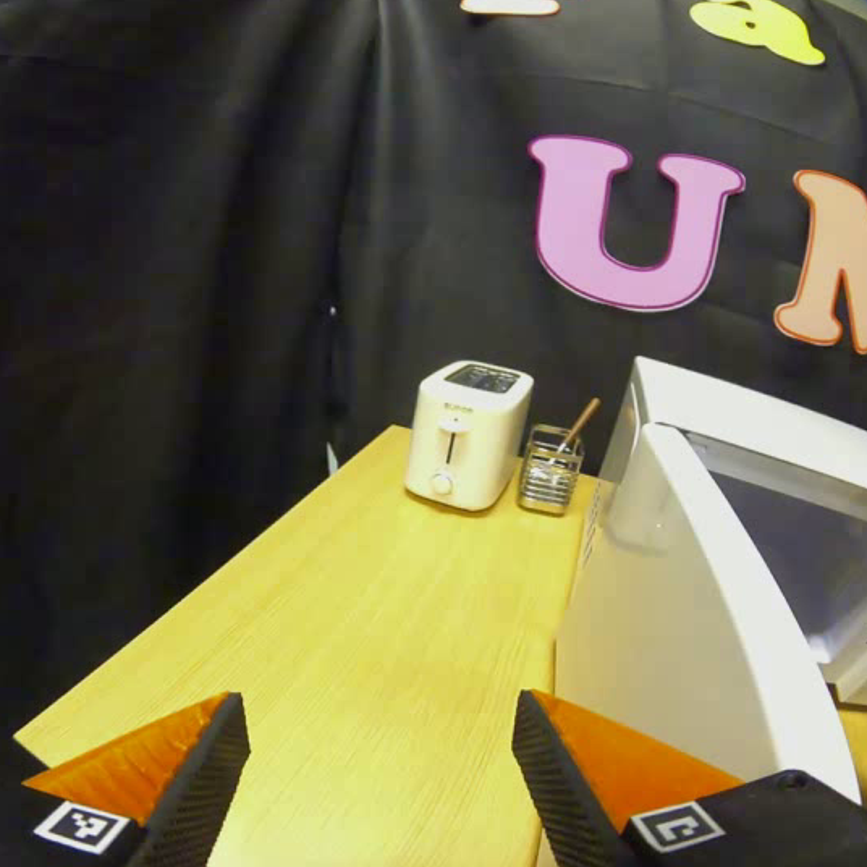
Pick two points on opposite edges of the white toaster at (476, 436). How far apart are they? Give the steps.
Real span: about 13.0 cm
Opposite edges: (413, 423), (520, 445)
Span in the image = sqrt((520 - 413)^2 + (445 - 423)^2) = 109 px
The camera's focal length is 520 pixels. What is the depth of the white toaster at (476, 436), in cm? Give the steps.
Distance = focal length * real span / span in the image = 520 * 13.0 / 109 = 62.0 cm
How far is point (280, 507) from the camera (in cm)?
87.9
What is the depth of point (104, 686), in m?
0.315
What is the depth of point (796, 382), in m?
0.574
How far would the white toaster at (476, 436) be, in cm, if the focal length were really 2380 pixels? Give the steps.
Distance = focal length * real span / span in the image = 2380 * 13.0 / 109 = 283.9 cm
